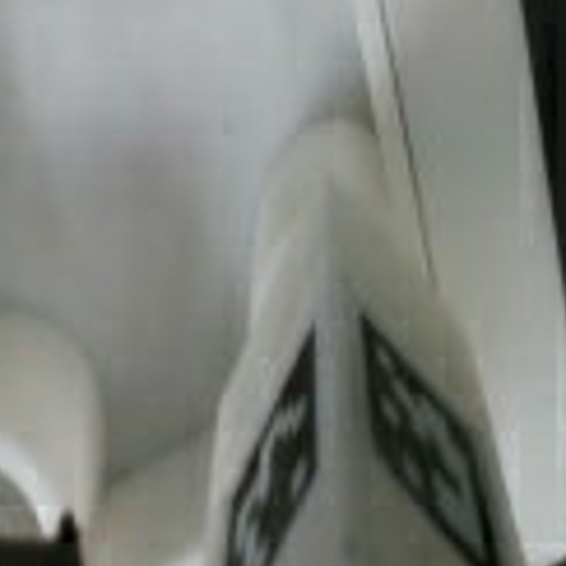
Estimate the distance between the camera and the spot at [215, 132]. In centimeters, please. Format: JSON
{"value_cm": 14.6}
Estimate the distance between the camera and the spot at [169, 322]. In centimeters, please. Format: JSON
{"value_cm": 15.5}
Estimate the distance between the camera and the spot at [340, 95]. In centimeters, please. Format: JSON
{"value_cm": 14.3}
Estimate the distance between the camera and the spot at [517, 90]. In centimeters, please. Format: JSON
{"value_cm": 11.6}
Estimate the distance between the camera and the spot at [76, 327]. In centimeters, please. Format: JSON
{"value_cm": 15.6}
Estimate the distance between the camera and the spot at [336, 234]. In centimeters, please. Format: JSON
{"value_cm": 10.9}
does the spot at [461, 127] sit further than 5.9 centimeters away from the lens
Format: JSON
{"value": true}
I need the actual distance from the spot at [461, 127] to the spot at [336, 234], not the on-screen one. In centimeters, please. Format: JSON
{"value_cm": 2.5}
